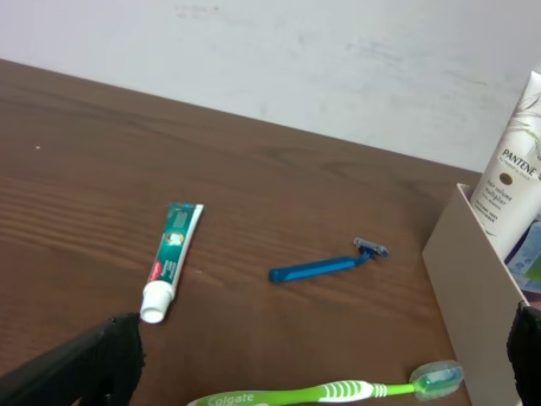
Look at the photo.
Shift needed to aim at the green toothbrush, excluding any forward motion? A rough figure will do.
right by 0.08 meters; down by 0.16 meters
Operator question: is the blue razor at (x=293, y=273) to the gripper's left in this view? Answer yes or no.
yes
What's the remaining forward stroke to the green toothbrush? A rough figure will do.
roughly 0.11 meters
Give the depth of the blue razor relative to the camera. A rough figure will do.
roughly 0.33 meters
